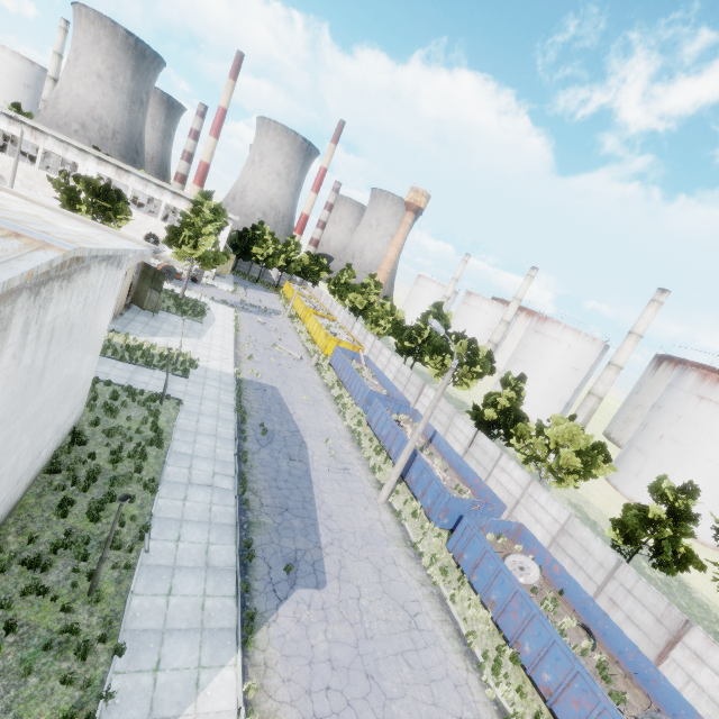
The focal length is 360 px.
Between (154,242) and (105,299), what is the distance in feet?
151

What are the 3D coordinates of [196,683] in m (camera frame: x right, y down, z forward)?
(-4.12, 8.16, 9.05)

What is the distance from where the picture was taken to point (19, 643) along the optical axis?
27.4 feet

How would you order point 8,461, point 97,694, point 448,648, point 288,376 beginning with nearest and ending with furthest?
point 97,694 → point 8,461 → point 448,648 → point 288,376

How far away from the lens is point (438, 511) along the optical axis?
1978 centimetres

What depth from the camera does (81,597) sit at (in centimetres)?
972

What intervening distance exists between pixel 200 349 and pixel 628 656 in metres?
30.4

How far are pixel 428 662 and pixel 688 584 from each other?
1140 inches

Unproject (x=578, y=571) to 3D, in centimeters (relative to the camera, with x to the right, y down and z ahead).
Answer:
(1173, 1137, 1930)

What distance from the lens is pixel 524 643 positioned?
13953mm

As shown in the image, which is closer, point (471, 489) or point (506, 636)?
point (506, 636)

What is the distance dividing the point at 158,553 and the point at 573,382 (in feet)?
210

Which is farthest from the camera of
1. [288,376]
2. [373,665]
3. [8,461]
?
[288,376]

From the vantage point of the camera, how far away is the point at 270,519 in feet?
50.2

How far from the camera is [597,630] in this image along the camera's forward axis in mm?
15594

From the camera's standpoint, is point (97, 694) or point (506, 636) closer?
point (97, 694)

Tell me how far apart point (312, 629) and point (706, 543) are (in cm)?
4958

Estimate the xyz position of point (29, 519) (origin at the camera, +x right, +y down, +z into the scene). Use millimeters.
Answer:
(-10082, 4895, 10992)

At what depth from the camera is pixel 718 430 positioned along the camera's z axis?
127 ft

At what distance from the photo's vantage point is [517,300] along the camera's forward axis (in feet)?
229

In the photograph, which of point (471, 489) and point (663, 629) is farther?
point (471, 489)

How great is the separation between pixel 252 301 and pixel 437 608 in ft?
158

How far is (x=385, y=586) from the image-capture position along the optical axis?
48.1 feet
